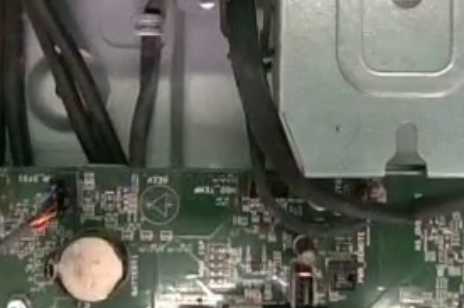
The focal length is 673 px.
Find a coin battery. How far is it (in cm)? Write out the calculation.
Position in the image: (90, 266)
Edge pixels: (66, 246), (112, 290)
Span in pixels = sqrt((112 - 66)**2 + (290 - 246)**2) = 64 px
True span ~ 2.0 cm
Distance = focal length * true span / span in pixels = 673 * 2.0 / 64 = 21.0 cm
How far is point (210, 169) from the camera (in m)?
0.210
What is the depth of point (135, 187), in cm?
21.0
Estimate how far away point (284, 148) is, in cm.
14.1
